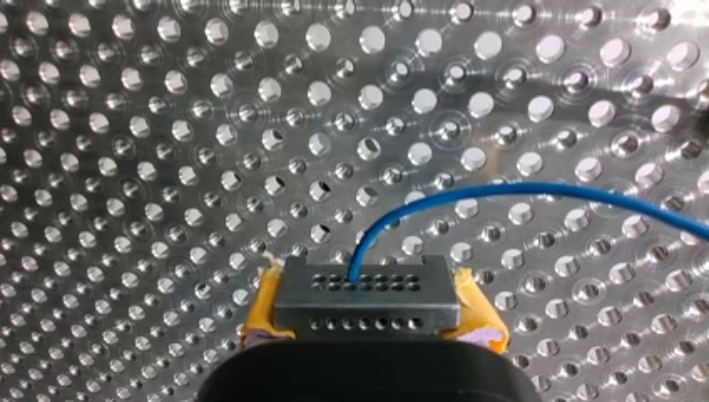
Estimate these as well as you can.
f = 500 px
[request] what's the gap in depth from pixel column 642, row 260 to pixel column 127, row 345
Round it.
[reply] 9 centimetres
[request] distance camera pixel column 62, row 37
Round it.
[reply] 21 centimetres
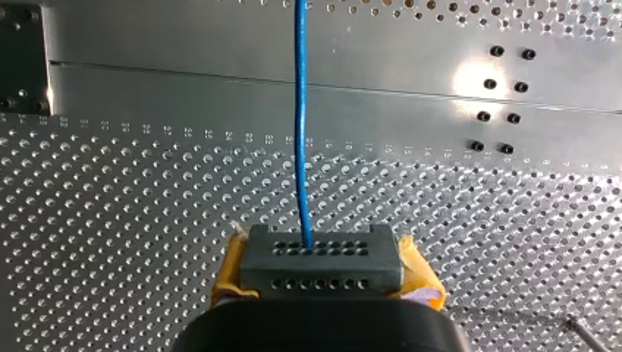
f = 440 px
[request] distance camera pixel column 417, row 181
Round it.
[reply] 45 centimetres
